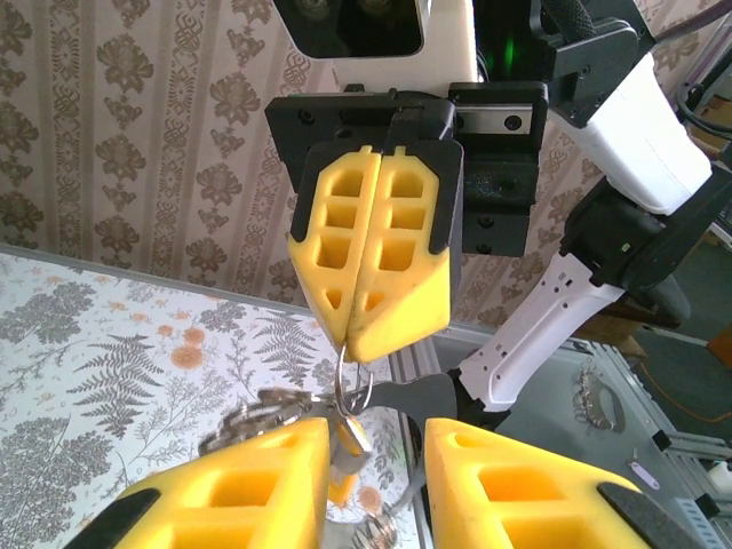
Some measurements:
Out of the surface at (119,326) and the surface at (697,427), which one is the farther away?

the surface at (697,427)

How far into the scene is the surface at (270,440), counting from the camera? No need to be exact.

~8 centimetres

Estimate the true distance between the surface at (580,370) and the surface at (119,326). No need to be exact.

~84 centimetres

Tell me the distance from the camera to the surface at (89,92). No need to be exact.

~59 centimetres

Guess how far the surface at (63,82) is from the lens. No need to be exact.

~58 centimetres

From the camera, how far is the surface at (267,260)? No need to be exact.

~77 centimetres

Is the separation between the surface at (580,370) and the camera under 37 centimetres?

no

